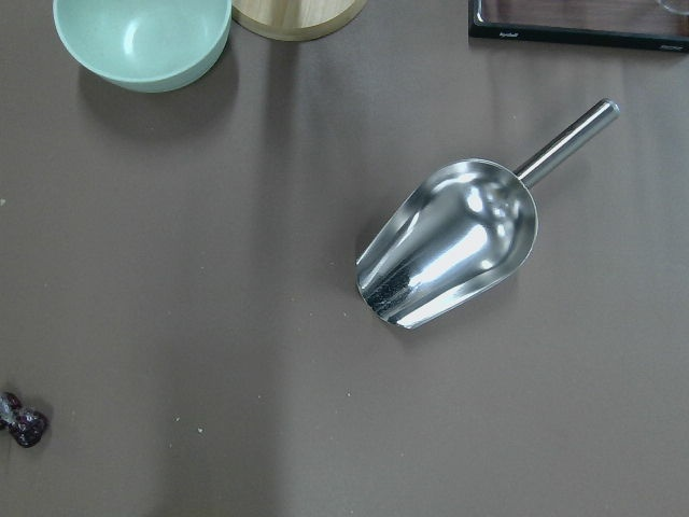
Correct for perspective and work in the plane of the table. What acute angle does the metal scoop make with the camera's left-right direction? 44 degrees
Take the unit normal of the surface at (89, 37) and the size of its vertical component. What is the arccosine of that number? 60 degrees
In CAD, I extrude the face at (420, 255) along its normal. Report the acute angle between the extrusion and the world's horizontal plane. 81 degrees
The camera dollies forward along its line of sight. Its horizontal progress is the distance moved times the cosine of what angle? 81 degrees
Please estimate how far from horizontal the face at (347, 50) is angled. 0 degrees
